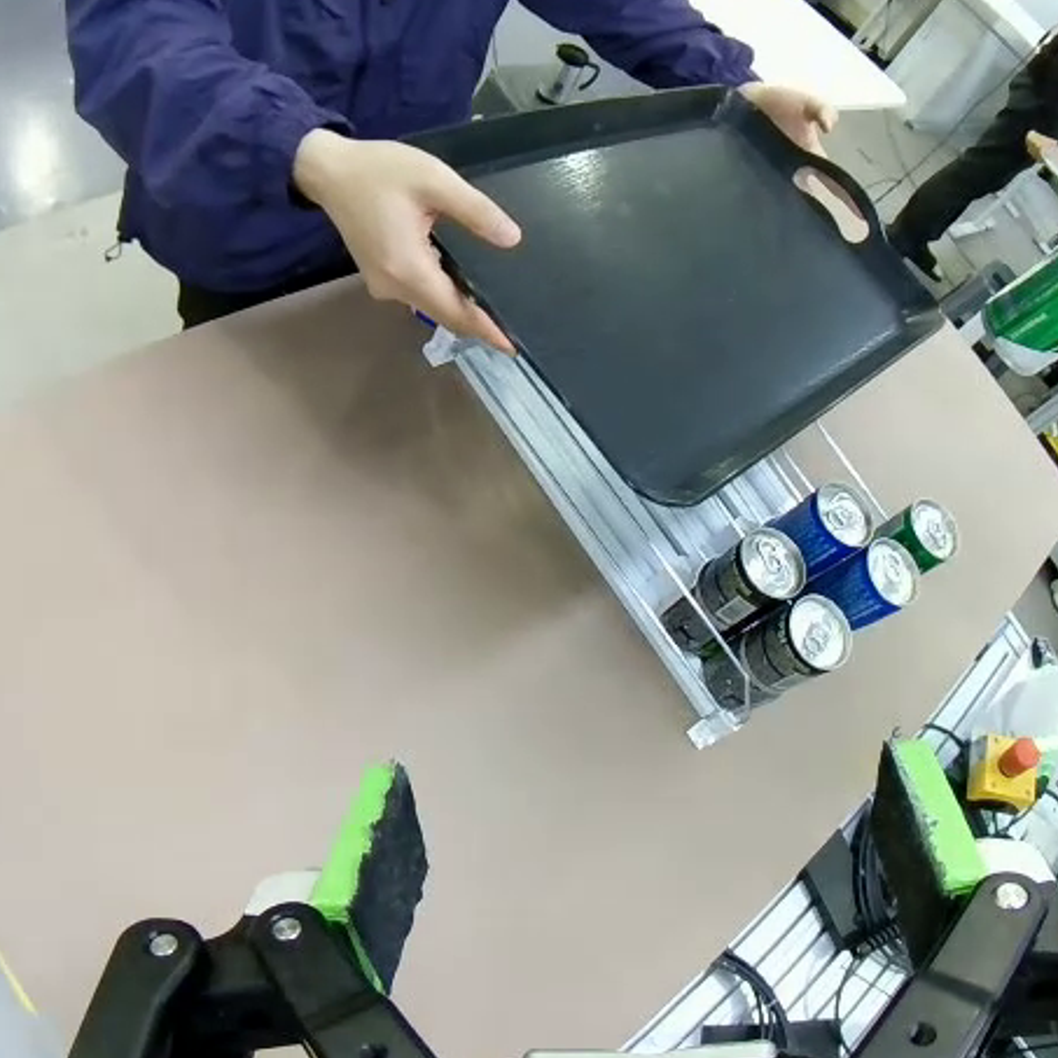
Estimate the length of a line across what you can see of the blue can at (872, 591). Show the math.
Physical size ≈ 4.6 cm
Opposite edges: (851, 558), (886, 613)
Size in the image = √((886 - 851)² + (613 - 558)²) = 65 px
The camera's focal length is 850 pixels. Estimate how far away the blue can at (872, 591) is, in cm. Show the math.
Distance from the camera = focal length · physical size / size in the image = 850 · 4.6 / 65 = 60.2 cm
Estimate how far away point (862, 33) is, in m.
3.172
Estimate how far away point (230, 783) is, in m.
0.468
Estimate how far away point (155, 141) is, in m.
0.457
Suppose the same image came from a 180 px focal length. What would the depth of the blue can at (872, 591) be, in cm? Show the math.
Distance from the camera = focal length · physical size / size in the image = 180 · 4.6 / 65 = 12.7 cm
